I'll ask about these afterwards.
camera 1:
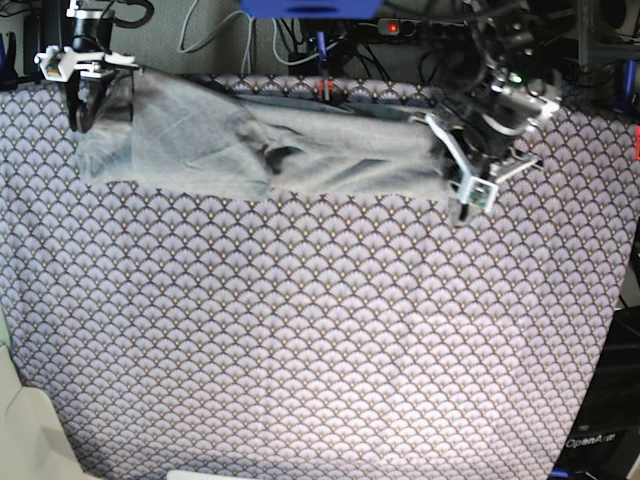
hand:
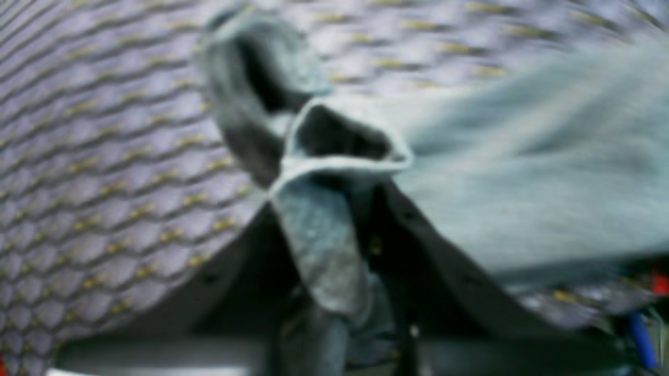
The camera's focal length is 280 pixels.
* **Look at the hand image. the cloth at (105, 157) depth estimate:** 20.2 centimetres
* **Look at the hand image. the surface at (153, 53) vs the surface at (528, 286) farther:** the surface at (153, 53)
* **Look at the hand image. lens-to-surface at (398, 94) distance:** 17.4 centimetres
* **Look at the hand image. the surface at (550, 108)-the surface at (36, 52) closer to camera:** the surface at (550, 108)
